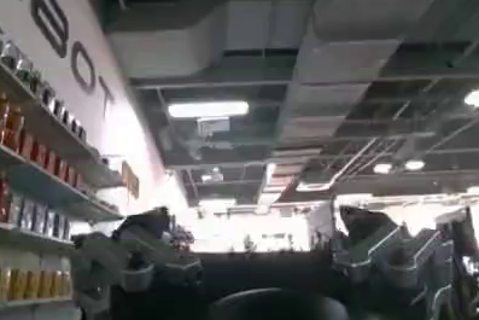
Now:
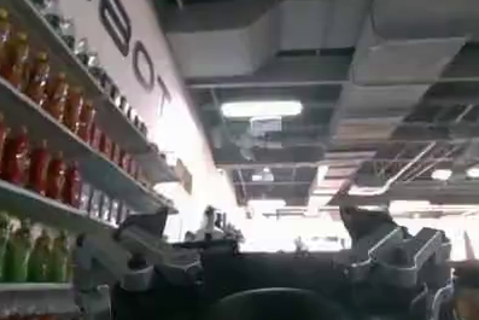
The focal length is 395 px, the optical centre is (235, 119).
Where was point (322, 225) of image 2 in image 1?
[272, 222]
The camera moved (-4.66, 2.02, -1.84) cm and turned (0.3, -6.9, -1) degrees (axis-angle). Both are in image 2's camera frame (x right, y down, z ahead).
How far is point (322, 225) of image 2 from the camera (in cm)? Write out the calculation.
Same point in image 1: (272, 222)
Lens distortion: small
With the camera's turn undone = (272, 222) rotated by (-0.3, 6.9, 1) degrees = (319, 227)
Shift in x = 319 - 322 = -3 px, too small to triangulate
Estimated depth: about 355.2 cm
